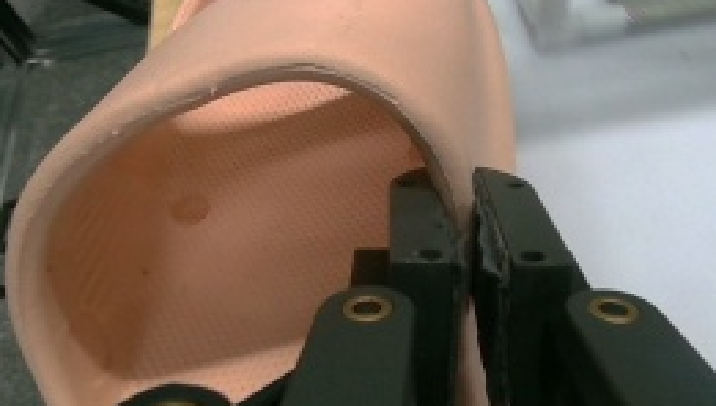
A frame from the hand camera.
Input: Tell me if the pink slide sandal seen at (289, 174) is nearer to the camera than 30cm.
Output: Yes
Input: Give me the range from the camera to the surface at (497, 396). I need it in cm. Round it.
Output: Its depth is about 8cm.
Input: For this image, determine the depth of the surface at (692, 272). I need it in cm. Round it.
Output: I'd estimate 17cm.
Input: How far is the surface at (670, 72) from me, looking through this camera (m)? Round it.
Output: The camera is 0.21m from the surface at (670, 72).
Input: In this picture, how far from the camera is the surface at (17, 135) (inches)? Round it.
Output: Looks like 49in.
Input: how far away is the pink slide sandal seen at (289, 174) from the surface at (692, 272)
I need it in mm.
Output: I'd say 123mm.
